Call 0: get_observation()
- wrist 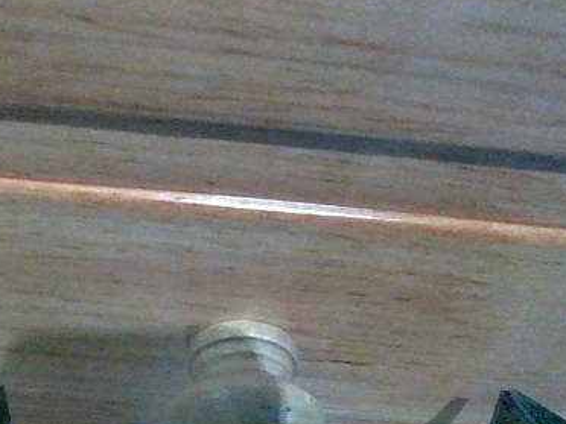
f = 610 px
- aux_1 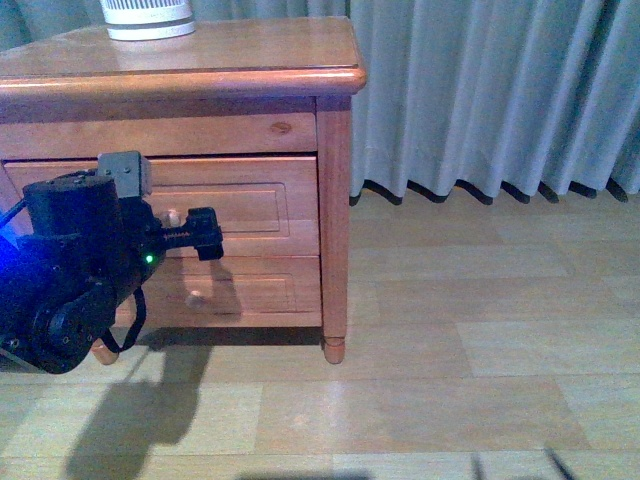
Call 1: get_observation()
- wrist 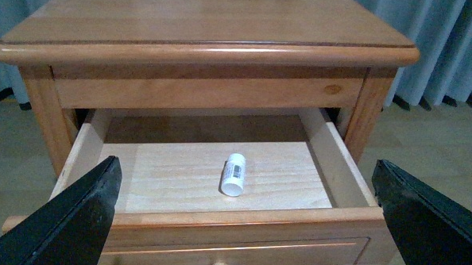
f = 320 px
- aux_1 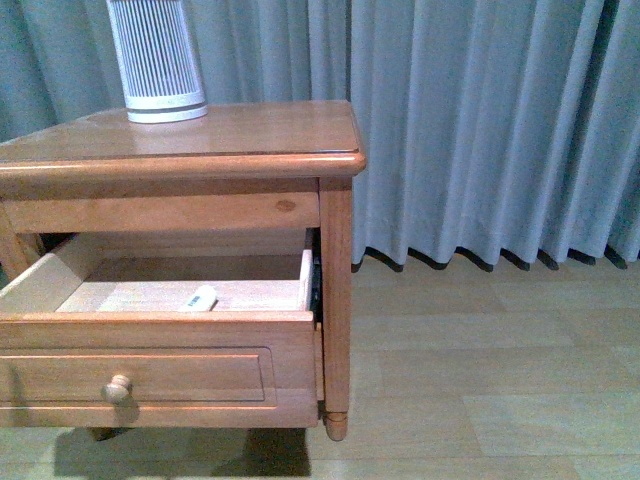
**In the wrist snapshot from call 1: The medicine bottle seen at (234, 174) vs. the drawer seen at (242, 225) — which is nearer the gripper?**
drawer

